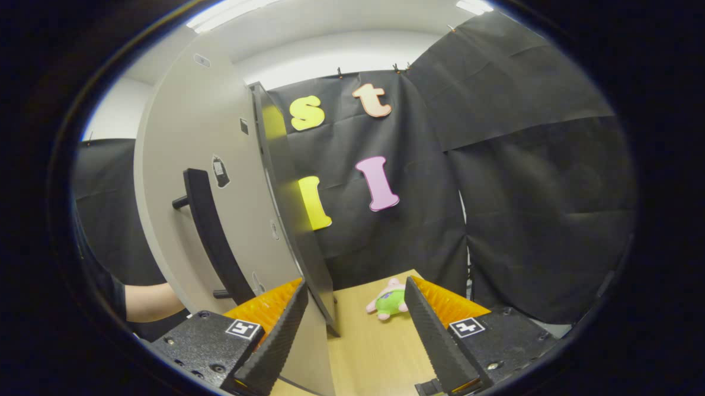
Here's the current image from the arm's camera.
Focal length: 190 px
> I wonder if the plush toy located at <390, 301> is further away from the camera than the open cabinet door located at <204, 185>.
yes
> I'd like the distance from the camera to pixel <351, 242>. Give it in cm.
78.2 centimeters
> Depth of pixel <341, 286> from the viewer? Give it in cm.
76.7 centimeters
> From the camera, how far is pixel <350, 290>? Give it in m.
0.659 meters
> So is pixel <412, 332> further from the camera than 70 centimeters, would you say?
no
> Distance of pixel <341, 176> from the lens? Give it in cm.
81.1 centimeters
